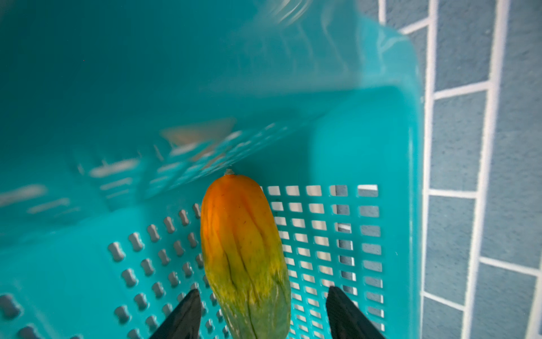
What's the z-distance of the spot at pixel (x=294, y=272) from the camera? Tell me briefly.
Somewhere near 5.6 in.
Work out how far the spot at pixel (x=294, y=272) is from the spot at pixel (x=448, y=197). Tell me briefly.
Looks like 7.1 in.
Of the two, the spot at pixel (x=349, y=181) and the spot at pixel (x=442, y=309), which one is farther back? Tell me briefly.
The spot at pixel (x=442, y=309) is further away.
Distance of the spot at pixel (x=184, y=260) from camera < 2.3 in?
no
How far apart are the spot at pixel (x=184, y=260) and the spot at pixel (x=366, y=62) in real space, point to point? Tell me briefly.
5.2 in
